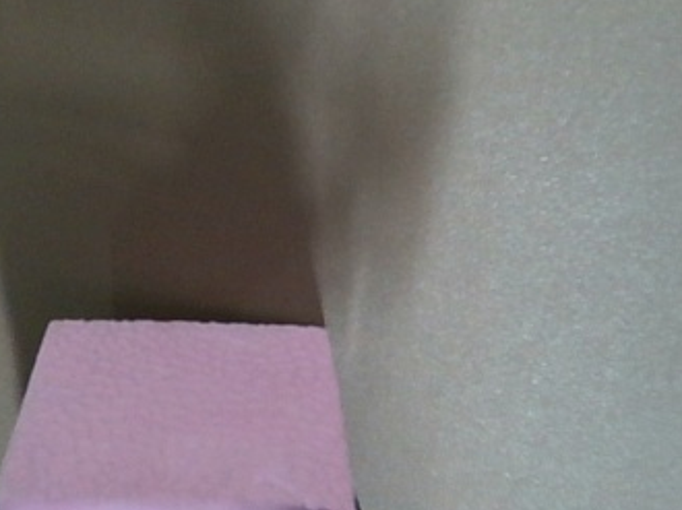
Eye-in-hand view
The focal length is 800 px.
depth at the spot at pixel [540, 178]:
6.3 inches
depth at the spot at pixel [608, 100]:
6.0 inches
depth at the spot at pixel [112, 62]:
5.9 inches
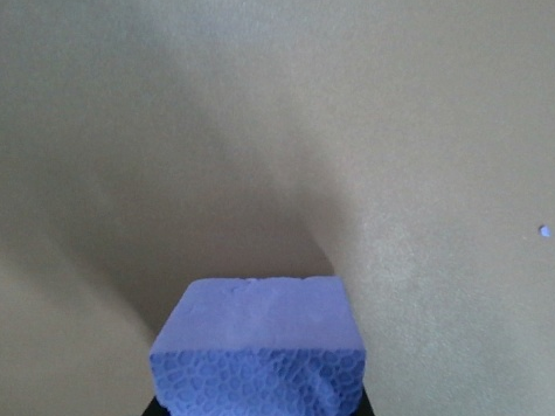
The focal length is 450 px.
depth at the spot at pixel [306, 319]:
5.4 inches
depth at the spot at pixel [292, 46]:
6.4 inches
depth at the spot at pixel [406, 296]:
7.1 inches
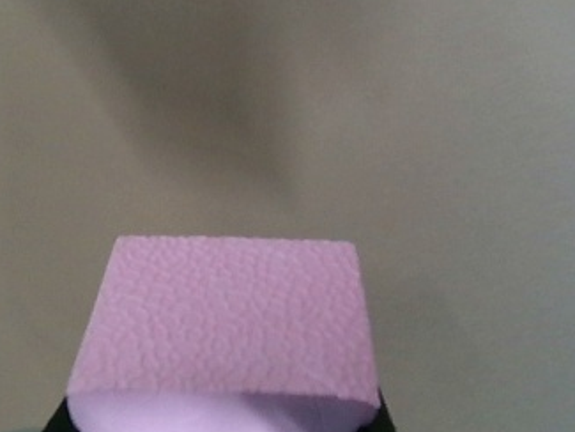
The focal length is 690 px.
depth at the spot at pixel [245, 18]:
9.9 inches
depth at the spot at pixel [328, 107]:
10.2 inches
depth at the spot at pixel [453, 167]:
10.1 inches
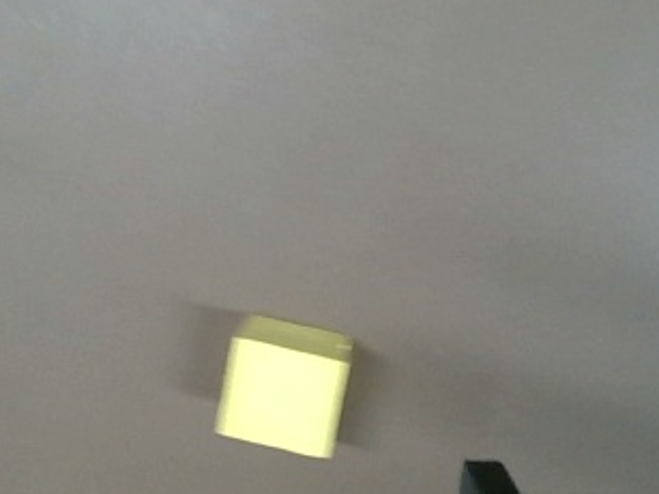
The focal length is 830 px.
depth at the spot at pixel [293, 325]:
20.7 inches
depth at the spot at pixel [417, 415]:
21.3 inches
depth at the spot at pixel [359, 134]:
20.1 inches
